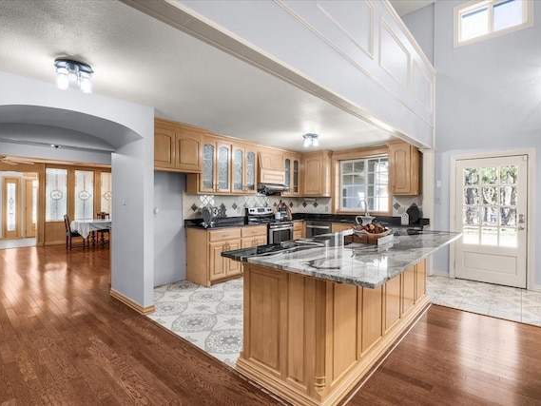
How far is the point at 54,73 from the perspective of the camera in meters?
2.32

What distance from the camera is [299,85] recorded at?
1991mm

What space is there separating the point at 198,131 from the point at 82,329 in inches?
111

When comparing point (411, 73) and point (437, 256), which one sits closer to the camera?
point (411, 73)

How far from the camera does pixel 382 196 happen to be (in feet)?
18.6

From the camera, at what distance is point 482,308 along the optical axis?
11.6 feet

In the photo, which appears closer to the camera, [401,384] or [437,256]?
[401,384]

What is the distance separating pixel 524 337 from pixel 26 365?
14.5 feet

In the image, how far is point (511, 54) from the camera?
4.33m

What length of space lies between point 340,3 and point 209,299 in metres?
3.45

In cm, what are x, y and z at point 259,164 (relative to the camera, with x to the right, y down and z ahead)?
(-22, -72, 538)

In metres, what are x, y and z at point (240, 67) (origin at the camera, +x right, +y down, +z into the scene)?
(-0.24, -1.07, 2.27)

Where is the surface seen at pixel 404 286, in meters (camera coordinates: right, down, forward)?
(1.38, 0.86, 2.98)

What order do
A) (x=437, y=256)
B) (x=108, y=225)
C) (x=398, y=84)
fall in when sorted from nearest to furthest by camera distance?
(x=398, y=84)
(x=437, y=256)
(x=108, y=225)

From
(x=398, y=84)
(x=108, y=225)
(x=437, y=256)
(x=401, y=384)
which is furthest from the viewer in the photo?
(x=108, y=225)

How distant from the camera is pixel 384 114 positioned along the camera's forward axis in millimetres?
3027

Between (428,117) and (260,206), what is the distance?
131 inches

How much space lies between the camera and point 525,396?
197 centimetres

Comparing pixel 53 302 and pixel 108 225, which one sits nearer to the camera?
pixel 53 302

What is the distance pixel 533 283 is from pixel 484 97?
9.40ft

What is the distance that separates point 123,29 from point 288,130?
2.82 metres

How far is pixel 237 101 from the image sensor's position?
3.04 meters

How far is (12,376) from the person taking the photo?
82.2 inches
